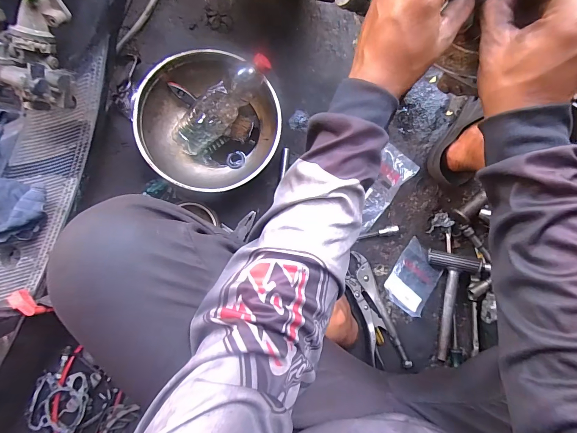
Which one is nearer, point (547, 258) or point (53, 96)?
point (547, 258)

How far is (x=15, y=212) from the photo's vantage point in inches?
18.54

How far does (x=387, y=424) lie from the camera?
0.315m

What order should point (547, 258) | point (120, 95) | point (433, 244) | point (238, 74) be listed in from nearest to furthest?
1. point (547, 258)
2. point (238, 74)
3. point (120, 95)
4. point (433, 244)

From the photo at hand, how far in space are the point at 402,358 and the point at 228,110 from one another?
0.585m

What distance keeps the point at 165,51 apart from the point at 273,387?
650 mm

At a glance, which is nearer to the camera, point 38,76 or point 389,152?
point 38,76

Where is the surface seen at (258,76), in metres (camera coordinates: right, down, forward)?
(-0.051, -0.237, 0.527)

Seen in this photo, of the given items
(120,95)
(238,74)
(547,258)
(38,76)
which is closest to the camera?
(547,258)

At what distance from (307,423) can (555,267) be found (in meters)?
0.268

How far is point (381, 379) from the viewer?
0.432 metres

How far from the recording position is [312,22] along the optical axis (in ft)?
2.072

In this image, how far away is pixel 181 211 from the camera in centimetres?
33.1

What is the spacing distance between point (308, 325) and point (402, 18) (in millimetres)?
266

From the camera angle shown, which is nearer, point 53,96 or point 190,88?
point 53,96

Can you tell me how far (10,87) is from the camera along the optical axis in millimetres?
399

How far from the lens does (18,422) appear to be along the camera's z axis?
605mm

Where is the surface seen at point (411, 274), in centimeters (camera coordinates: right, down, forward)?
(25.5, 11.7, 66.7)

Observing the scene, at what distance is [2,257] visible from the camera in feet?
1.720

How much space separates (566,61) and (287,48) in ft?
1.656

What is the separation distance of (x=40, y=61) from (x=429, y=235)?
0.725 meters

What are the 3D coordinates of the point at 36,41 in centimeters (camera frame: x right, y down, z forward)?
(-30.6, -21.3, 37.9)

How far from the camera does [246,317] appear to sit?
10.39 inches
